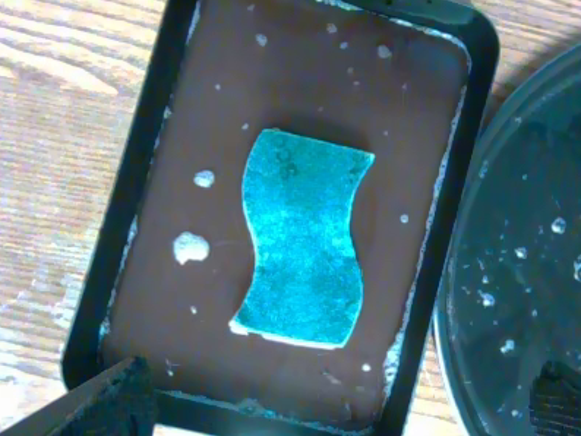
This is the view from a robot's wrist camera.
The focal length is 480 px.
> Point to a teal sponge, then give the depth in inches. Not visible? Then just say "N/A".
300,239, 11.1 in
